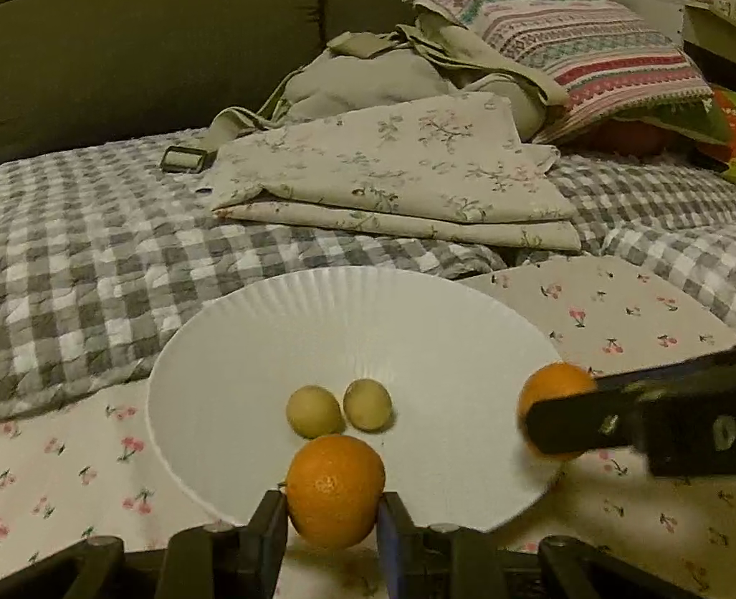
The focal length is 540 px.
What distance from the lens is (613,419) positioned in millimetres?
133

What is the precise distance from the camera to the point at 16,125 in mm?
619

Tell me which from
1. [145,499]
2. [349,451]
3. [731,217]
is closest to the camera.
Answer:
[349,451]

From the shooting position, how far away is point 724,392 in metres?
0.094

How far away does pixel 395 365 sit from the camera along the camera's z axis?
0.310 m

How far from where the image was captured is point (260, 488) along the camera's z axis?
0.214 metres

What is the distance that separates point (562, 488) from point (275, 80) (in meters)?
0.690

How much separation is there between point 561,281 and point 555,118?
0.278 m

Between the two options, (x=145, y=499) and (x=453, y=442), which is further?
(x=453, y=442)

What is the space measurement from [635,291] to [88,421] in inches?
15.16

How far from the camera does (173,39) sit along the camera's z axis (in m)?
0.678

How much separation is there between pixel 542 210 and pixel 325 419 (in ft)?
0.909

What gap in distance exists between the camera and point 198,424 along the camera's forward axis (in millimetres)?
237

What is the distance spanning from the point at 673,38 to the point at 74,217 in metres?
1.401

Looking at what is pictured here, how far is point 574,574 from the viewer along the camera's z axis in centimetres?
7.6

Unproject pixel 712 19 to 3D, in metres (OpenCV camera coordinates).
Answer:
(0.928, -0.794, 1.070)

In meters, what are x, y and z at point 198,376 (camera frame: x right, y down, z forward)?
(-0.088, 0.038, 0.264)

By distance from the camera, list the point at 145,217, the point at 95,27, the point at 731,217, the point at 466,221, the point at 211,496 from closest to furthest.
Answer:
the point at 211,496
the point at 145,217
the point at 466,221
the point at 731,217
the point at 95,27

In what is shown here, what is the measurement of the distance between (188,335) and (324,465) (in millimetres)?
167

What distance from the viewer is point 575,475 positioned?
0.822ft

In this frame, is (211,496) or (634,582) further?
(211,496)

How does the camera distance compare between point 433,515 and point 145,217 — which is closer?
point 433,515

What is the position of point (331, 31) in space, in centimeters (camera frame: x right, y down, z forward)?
(-5.2, -44.1, 79.4)
